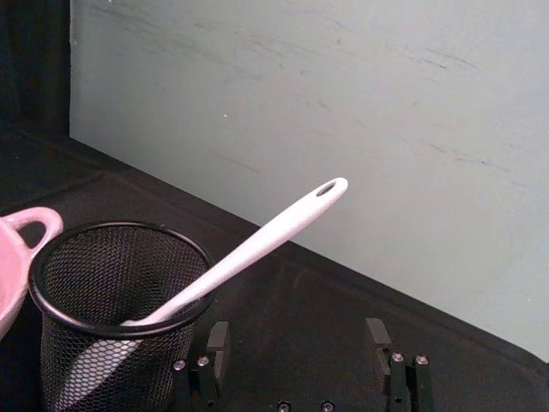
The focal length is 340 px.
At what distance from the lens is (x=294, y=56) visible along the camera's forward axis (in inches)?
25.73

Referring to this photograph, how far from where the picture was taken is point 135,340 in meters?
0.145

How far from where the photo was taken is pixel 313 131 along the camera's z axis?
0.694 m

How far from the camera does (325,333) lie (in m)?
0.321

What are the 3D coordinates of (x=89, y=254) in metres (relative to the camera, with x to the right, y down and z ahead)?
(-0.105, 0.027, 0.192)

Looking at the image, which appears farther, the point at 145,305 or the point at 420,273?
the point at 420,273

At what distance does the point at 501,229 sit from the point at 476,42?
34.7 cm

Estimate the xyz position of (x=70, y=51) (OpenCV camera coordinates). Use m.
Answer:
(-0.478, -0.366, 0.787)

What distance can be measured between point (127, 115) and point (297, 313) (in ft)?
2.293

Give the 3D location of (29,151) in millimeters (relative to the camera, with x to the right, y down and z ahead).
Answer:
(-316, -71, 433)

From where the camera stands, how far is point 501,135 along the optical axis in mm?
593

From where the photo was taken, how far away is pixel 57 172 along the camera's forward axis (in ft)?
1.346

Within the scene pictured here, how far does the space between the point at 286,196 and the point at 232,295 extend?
0.454 metres

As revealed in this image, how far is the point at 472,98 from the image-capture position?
1.927 feet

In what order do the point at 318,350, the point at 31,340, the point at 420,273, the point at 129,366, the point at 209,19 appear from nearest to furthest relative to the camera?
the point at 129,366 → the point at 31,340 → the point at 318,350 → the point at 209,19 → the point at 420,273

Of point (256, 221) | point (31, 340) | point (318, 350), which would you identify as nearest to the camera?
point (31, 340)

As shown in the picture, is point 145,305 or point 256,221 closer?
point 145,305

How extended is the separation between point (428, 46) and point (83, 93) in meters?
0.787

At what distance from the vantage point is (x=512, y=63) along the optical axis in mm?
553

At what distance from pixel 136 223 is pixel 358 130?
0.548m

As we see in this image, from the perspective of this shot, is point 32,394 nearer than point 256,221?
Yes

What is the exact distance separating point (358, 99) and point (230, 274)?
561 millimetres

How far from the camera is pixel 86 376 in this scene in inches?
6.21
